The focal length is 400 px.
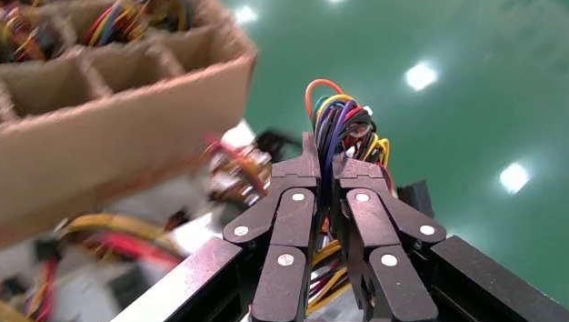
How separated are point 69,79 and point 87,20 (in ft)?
0.321

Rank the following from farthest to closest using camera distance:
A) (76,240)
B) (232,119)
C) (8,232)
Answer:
(232,119), (8,232), (76,240)

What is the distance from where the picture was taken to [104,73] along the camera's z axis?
50.9 centimetres

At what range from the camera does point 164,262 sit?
1.233 feet

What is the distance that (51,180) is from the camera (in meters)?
0.460

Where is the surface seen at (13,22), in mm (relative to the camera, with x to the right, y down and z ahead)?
(-292, -150, 426)

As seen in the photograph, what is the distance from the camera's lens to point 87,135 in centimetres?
43.9

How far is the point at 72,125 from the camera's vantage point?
1.364 ft

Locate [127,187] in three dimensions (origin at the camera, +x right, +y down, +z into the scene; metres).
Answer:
(-0.245, 0.041, 0.629)

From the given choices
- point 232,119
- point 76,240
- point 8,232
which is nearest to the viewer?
point 76,240

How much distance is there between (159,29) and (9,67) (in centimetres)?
21.3

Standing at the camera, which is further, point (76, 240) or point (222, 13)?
point (222, 13)

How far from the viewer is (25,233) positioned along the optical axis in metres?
0.508

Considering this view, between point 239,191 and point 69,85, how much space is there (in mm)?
255

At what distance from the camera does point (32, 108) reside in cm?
48.6

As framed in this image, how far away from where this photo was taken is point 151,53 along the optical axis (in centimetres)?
51.9

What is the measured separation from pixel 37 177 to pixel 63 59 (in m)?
0.138

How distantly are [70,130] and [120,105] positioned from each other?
0.056 m

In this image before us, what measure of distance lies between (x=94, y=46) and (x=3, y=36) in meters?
0.098

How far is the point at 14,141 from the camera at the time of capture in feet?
1.272

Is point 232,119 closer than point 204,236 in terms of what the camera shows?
No

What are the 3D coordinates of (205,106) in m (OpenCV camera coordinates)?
(-0.106, -0.074, 0.538)
